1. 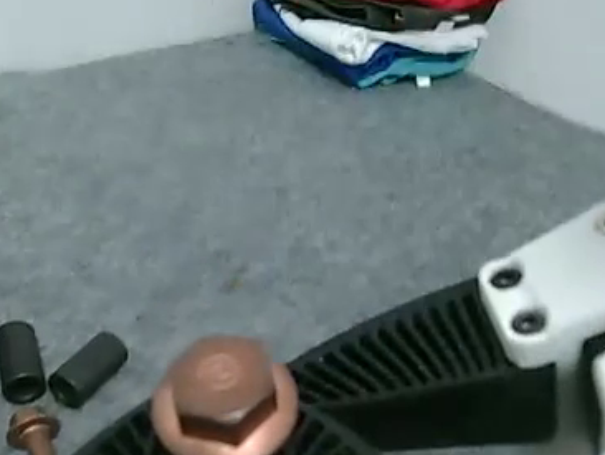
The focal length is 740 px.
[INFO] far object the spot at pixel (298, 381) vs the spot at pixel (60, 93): spot at pixel (60, 93)
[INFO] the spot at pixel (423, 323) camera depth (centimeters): 14
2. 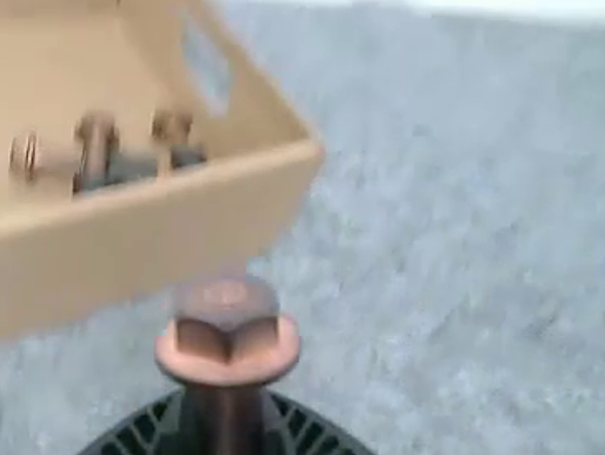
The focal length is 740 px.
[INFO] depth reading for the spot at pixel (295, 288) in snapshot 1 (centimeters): 41
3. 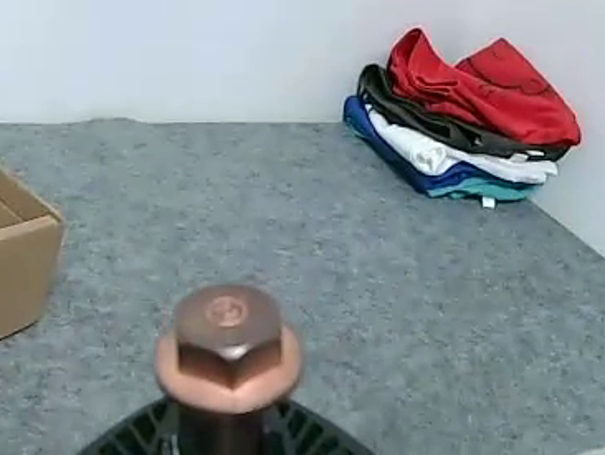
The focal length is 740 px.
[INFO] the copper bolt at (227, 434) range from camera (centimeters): 11
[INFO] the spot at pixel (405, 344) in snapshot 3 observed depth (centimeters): 49
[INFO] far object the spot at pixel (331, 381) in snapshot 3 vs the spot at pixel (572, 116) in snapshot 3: spot at pixel (572, 116) in snapshot 3
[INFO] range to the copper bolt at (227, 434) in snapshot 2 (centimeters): 11
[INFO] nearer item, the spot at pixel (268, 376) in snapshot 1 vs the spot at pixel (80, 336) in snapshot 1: spot at pixel (268, 376) in snapshot 1
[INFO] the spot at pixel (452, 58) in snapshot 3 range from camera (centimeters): 82
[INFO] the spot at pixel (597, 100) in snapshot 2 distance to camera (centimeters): 55
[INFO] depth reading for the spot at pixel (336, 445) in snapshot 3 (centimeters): 11
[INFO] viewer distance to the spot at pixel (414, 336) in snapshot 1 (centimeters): 14
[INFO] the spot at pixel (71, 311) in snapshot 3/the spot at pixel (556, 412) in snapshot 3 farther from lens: spot at pixel (556, 412) in snapshot 3
